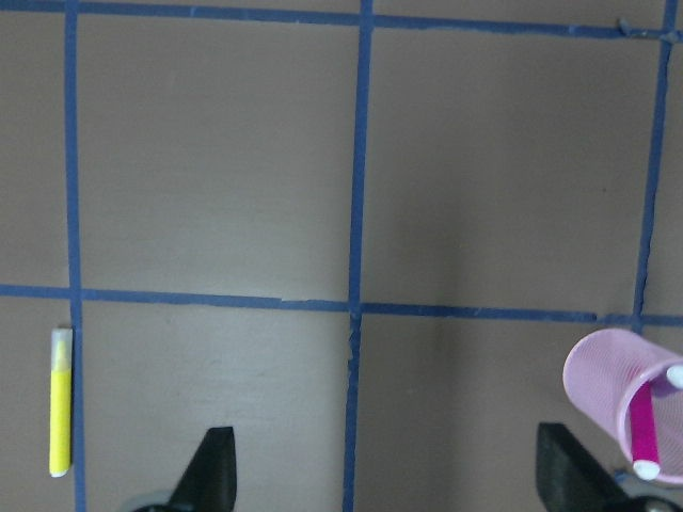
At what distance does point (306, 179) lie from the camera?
0.415 meters

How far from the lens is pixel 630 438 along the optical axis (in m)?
0.340

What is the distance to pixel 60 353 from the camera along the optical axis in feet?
1.391

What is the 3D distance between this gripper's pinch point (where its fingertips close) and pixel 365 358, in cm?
27.1

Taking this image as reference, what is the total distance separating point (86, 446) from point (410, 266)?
328 millimetres

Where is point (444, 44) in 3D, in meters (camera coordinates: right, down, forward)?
(0.082, -0.174, 0.403)

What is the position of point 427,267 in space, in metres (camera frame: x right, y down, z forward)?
(0.071, 0.008, 0.421)

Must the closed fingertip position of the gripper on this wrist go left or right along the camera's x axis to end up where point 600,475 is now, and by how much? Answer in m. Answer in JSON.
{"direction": "right", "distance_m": 0.047}

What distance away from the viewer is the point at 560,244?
41.8 centimetres

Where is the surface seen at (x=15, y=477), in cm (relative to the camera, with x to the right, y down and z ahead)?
(-29.7, 19.8, 44.3)

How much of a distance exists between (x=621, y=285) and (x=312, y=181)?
0.909 ft

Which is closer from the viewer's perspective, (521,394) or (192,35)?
(192,35)

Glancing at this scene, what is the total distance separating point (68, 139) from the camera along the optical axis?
0.414 metres

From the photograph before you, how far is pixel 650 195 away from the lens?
0.413 m

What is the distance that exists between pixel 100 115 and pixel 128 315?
0.170 meters

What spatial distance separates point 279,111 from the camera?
0.410 m

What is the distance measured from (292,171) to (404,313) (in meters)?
0.154

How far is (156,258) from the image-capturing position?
1.387 feet

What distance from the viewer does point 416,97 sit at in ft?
1.338

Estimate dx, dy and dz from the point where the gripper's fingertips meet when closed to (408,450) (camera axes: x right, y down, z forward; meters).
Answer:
(0.044, 0.113, 0.278)

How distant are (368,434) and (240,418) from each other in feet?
0.373

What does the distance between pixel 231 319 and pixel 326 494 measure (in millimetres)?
179

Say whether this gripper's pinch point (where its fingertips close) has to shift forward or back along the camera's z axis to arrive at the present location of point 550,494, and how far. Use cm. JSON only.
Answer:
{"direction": "back", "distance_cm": 2.4}

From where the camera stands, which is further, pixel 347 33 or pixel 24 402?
pixel 24 402
